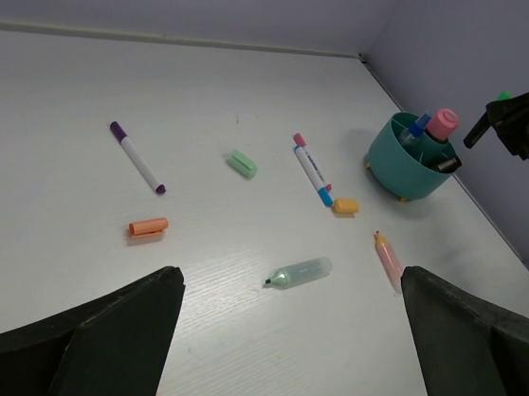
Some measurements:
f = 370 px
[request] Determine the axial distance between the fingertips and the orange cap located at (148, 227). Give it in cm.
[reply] roughly 18.4 cm
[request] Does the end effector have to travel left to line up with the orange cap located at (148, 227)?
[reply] yep
